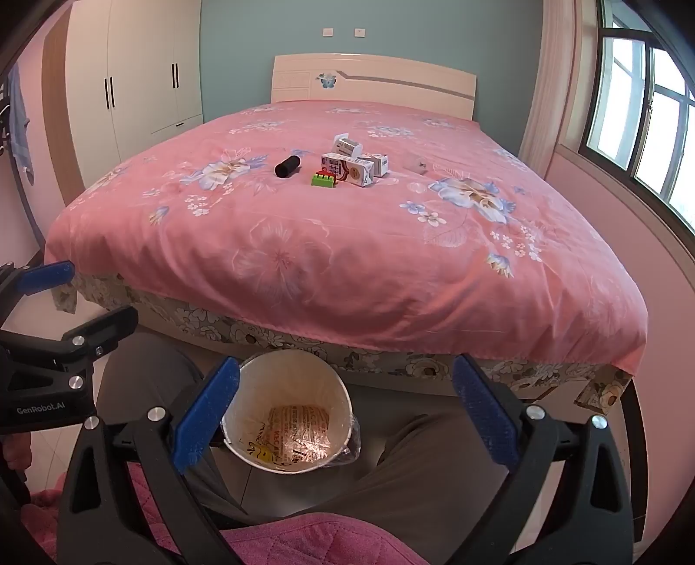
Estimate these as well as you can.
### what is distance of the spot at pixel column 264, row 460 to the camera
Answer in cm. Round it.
45

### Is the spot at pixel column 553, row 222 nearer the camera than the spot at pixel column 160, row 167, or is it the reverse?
spot at pixel column 553, row 222

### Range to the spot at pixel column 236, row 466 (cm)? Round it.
55

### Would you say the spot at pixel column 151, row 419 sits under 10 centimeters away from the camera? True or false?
true

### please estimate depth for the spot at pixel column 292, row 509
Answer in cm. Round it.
49

